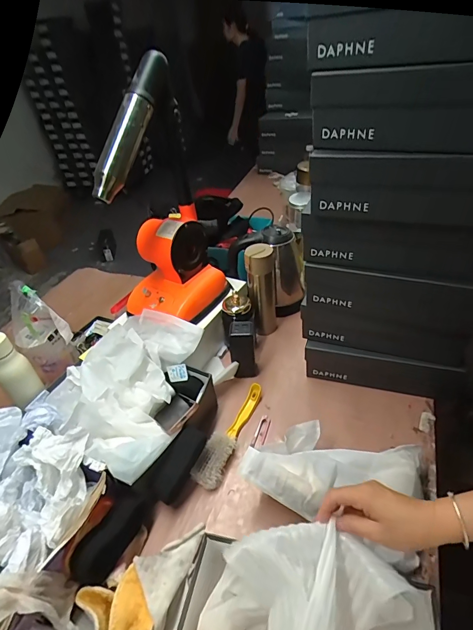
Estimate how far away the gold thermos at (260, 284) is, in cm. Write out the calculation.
Edges: (258, 243), (262, 335)
True size parallel to the image plane ≈ 22.8 cm
Apparent size = √((262 − 258)² + (335 − 243)²) = 92 px
Focal length ≈ 360 px
Distance from the camera = focal length × true size / apparent size = 360 × 22.8 / 92 = 89.2 cm
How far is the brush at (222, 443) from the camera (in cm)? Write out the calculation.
Edges: (254, 382), (201, 487)
True size parallel to the image plane ≈ 23.3 cm
Apparent size = √((254 − 201)² + (487 − 382)²) = 118 px
Distance from the camera = focal length × true size / apparent size = 360 × 23.3 / 118 = 71.1 cm
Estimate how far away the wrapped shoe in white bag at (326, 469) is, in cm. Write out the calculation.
Edges: (241, 462), (419, 560)
True size parallel to the image plane ≈ 33.8 cm
Apparent size = √((419 − 241)² + (560 − 462)²) = 203 px
Distance from the camera = focal length × true size / apparent size = 360 × 33.8 / 203 = 59.9 cm
